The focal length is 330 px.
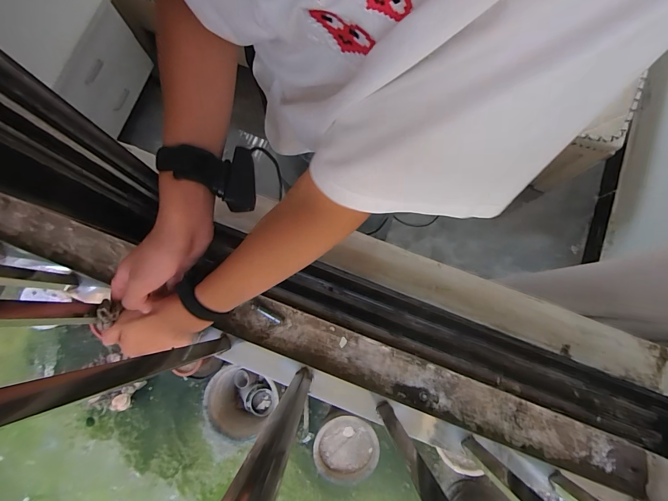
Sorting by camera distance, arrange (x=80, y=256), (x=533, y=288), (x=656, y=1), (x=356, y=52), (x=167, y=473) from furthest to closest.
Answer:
(x=167, y=473) → (x=533, y=288) → (x=80, y=256) → (x=356, y=52) → (x=656, y=1)

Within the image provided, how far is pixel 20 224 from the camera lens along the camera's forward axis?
1.773ft

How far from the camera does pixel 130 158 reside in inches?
12.01

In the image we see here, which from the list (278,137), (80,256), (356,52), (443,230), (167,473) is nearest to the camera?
(356,52)

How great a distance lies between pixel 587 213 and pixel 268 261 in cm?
149.2

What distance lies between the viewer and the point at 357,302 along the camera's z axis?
507 millimetres

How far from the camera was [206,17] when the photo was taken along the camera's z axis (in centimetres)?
30.3

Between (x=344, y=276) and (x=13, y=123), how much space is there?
15.24 inches

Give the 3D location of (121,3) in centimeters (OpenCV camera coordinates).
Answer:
(-73.9, -86.1, 114.5)

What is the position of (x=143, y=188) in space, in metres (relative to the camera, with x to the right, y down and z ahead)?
(-0.199, -0.065, 0.344)

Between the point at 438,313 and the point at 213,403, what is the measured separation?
1.40 meters

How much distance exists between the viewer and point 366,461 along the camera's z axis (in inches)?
56.11

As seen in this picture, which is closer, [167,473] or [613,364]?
[613,364]

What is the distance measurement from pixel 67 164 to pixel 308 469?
1.86 m

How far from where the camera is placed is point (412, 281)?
540mm

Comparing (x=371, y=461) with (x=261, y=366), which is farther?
(x=371, y=461)

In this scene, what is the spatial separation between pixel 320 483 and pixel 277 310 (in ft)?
5.20

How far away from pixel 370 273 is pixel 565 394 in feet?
1.10

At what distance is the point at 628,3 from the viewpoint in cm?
11.4

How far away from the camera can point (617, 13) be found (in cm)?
11.7

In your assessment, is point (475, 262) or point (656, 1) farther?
point (475, 262)

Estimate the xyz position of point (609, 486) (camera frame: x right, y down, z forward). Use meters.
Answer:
(0.390, 0.333, 0.466)

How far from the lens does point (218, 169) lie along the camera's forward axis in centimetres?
35.7
